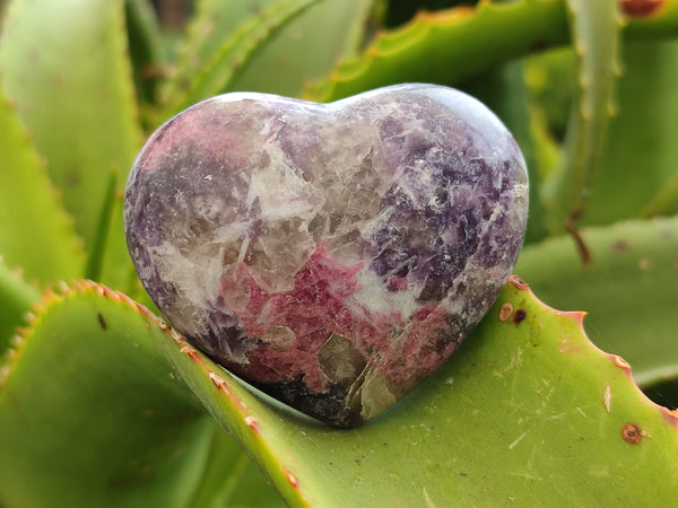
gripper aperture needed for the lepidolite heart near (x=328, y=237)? 0.070 metres.
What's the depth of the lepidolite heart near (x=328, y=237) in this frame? 0.211 metres.
